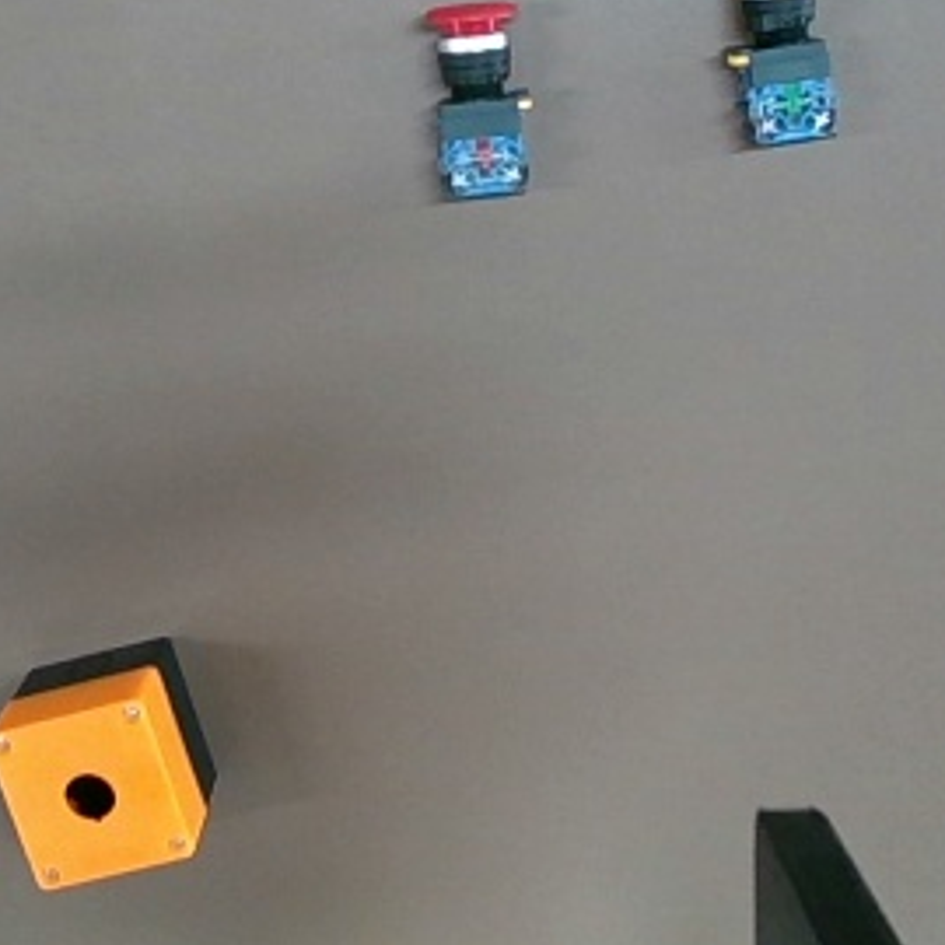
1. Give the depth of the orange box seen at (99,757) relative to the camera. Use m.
0.58 m
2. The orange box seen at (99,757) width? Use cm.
9 cm
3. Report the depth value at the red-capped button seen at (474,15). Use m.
0.54 m
